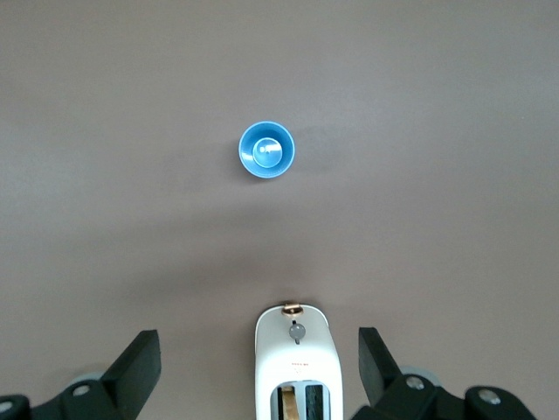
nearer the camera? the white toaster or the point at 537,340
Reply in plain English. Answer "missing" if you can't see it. The closer one is the white toaster.
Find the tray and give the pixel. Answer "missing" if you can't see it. missing
